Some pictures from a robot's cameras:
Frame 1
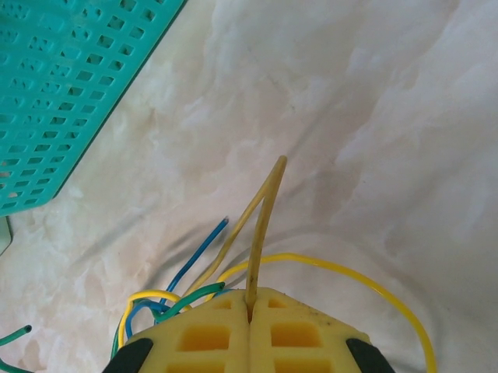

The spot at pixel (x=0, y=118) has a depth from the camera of 139mm.
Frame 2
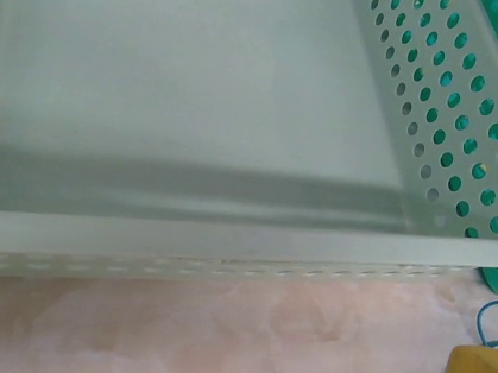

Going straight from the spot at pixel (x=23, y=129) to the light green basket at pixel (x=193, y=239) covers 123mm.
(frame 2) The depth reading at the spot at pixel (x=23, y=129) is 209mm.
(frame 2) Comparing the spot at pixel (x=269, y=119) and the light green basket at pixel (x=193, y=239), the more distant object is the spot at pixel (x=269, y=119).
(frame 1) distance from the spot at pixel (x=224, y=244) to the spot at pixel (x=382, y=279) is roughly 70mm
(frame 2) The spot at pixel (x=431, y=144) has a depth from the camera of 277mm.
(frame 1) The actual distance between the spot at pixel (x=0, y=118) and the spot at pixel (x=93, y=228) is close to 87mm.
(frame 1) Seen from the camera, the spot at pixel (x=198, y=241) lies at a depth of 155mm.
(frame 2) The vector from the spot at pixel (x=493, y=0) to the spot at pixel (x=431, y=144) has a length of 79mm.
